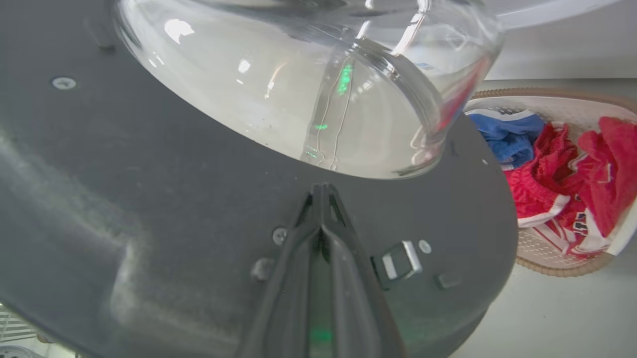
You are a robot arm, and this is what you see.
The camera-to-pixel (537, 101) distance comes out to 36.4 cm.
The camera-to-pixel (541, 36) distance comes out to 30.6 cm.
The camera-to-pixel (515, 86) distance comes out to 37.1 cm.
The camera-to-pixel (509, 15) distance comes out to 29.8 cm.
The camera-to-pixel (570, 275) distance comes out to 38.1 cm.
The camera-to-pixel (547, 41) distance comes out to 31.1 cm.
